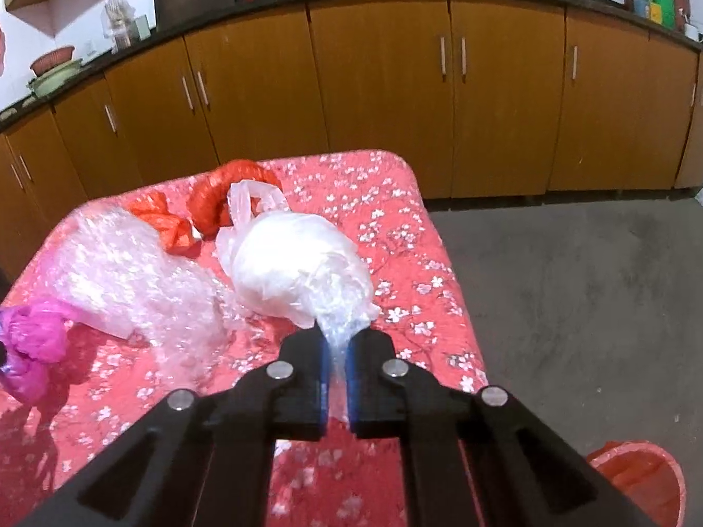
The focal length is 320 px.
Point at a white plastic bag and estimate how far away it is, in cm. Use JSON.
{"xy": [292, 265], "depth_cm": 13.1}
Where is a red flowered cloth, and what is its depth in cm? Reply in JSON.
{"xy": [336, 503], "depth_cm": 11.0}
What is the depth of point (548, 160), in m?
0.90
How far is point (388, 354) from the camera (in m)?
0.09
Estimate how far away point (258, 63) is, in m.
0.81
